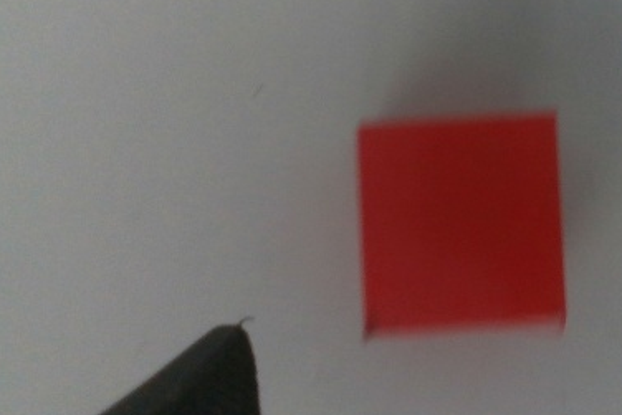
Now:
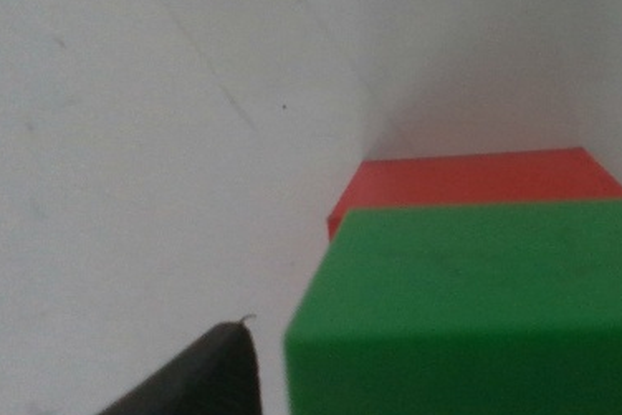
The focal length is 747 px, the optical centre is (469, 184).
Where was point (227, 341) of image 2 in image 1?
on the gripper
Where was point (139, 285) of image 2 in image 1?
out of view
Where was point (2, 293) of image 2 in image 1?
out of view
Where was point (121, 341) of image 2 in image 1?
out of view
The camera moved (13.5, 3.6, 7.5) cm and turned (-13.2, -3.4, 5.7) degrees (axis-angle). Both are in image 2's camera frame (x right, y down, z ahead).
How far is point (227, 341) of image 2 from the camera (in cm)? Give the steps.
Match in image 1: it moves with the camera, so can't triangulate
Depth by eye ~ 10.6 cm
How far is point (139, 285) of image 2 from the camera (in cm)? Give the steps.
Match in image 1: out of view, so can't triangulate
Depth by eye ~ 17.6 cm
